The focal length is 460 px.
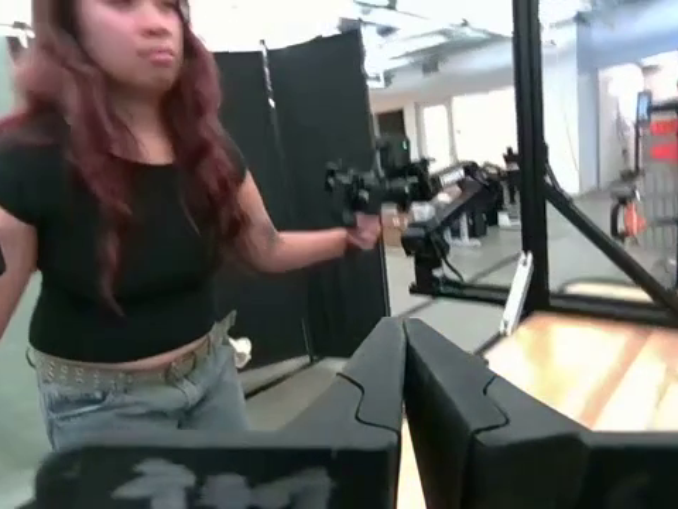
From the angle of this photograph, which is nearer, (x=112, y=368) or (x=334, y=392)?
(x=334, y=392)

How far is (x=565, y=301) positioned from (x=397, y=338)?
31.59 inches

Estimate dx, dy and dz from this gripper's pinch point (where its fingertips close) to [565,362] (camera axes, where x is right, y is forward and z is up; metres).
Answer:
(0.303, 0.513, -0.132)

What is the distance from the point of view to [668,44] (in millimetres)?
4573

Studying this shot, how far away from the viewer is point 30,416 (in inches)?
74.64

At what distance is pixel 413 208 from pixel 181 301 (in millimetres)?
483

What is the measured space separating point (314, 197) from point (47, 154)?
185.8 centimetres

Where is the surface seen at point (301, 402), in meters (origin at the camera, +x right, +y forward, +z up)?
(-0.188, 2.311, -0.750)

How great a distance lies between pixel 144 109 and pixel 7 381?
164.8 centimetres

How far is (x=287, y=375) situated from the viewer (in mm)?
2642

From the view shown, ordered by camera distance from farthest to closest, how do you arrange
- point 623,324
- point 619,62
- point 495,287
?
point 619,62 → point 495,287 → point 623,324

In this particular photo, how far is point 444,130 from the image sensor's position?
5340mm

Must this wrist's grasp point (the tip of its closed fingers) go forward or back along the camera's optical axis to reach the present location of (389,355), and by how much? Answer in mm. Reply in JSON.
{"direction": "back", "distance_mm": 27}

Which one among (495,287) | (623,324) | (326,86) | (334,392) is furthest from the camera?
(326,86)

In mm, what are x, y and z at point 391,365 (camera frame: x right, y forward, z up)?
(9, 77, -19)

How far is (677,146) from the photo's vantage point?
2246mm

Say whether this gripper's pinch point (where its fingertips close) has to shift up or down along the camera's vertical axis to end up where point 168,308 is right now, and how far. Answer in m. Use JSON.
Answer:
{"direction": "down", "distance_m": 0.076}

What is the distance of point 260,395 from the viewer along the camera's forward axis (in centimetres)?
244.1

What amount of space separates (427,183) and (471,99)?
4732mm

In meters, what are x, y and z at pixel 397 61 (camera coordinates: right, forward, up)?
(0.693, 5.327, 2.265)

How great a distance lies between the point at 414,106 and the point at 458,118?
534 millimetres

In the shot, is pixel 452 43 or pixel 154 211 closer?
pixel 154 211

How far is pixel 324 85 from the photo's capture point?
232.3 centimetres

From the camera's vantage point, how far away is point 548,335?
0.712 m

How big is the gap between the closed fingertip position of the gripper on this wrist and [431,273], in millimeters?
891

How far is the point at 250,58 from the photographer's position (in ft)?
7.912

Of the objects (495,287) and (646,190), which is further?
(646,190)
